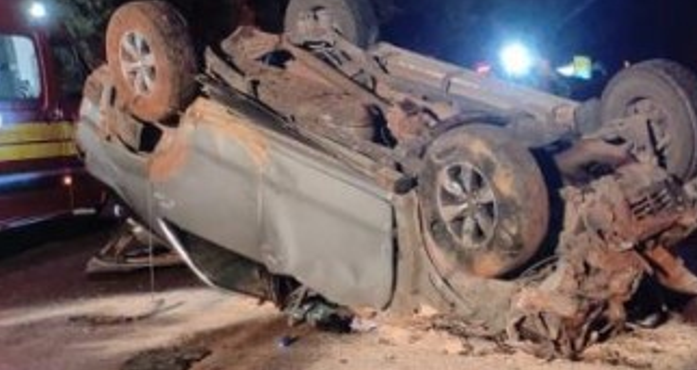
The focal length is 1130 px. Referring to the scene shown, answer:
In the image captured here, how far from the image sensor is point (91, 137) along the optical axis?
25.1 ft

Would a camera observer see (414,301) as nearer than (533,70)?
Yes

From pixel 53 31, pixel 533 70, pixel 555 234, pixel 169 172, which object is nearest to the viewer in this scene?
pixel 555 234

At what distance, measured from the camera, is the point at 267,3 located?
22190mm

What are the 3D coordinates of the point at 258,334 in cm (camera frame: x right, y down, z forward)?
(-52, 87, 656)

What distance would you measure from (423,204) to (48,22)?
511 cm

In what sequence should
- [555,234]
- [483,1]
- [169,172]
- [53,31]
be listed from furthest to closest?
[483,1], [53,31], [169,172], [555,234]

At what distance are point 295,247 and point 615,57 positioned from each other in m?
58.8

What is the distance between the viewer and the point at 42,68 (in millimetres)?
9600

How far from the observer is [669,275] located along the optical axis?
5785 mm

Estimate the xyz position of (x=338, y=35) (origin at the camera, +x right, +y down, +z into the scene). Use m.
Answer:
(-0.06, -1.05, 7.97)

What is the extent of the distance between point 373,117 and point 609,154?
4.41 ft

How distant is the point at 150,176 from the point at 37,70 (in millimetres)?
2900

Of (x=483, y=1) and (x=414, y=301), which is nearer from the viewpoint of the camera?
(x=414, y=301)

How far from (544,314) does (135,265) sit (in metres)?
3.59

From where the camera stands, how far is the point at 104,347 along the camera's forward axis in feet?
20.9

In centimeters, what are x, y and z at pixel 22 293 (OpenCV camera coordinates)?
(-225, 75, 792)

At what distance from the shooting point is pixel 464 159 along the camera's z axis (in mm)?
5638

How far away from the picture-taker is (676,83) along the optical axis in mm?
6310

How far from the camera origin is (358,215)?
6108mm

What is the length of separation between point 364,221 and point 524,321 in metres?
1.03

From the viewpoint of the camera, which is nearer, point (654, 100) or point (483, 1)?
point (654, 100)

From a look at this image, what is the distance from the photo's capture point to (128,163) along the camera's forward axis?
24.0ft
